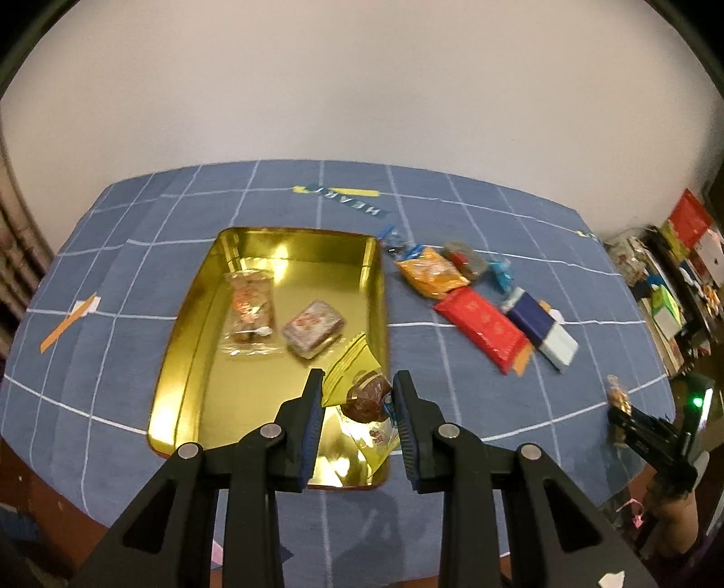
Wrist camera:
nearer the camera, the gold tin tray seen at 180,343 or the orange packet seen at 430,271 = The gold tin tray
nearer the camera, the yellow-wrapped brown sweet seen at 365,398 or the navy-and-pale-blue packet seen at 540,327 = The yellow-wrapped brown sweet
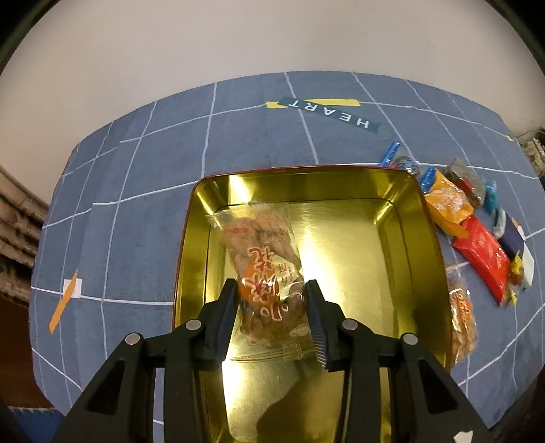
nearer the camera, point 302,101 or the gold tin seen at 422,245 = The gold tin seen at 422,245
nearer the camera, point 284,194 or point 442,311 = Point 442,311
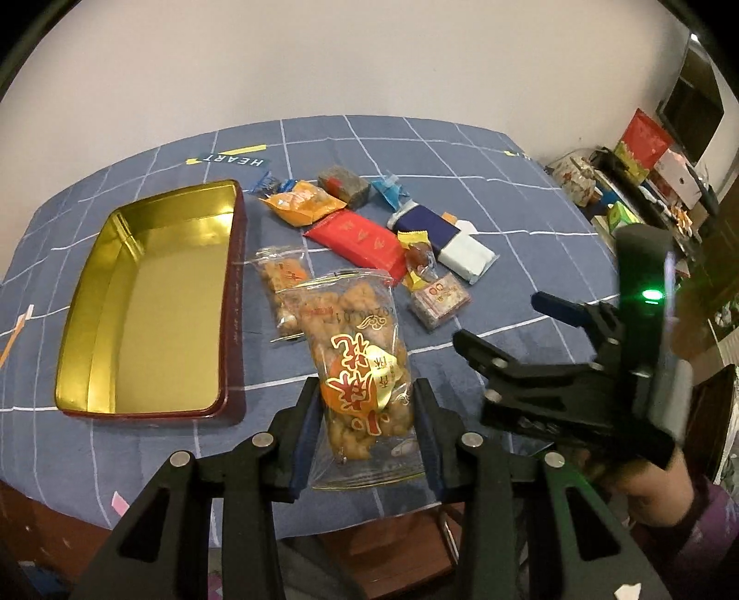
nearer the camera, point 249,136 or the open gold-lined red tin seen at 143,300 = The open gold-lined red tin seen at 143,300
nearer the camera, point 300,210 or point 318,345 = Point 318,345
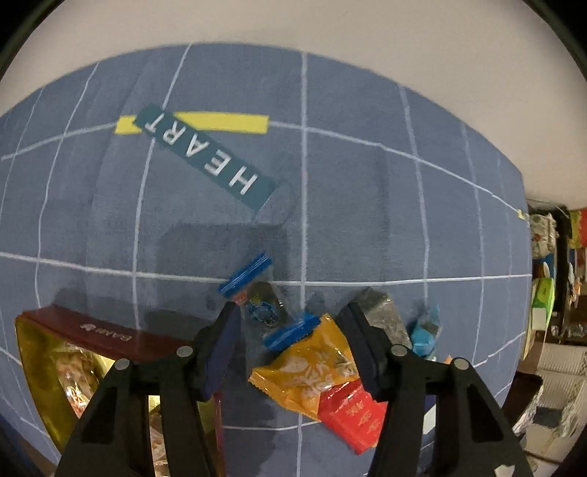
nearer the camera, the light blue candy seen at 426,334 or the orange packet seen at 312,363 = The orange packet
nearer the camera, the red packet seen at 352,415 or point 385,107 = The red packet seen at 352,415
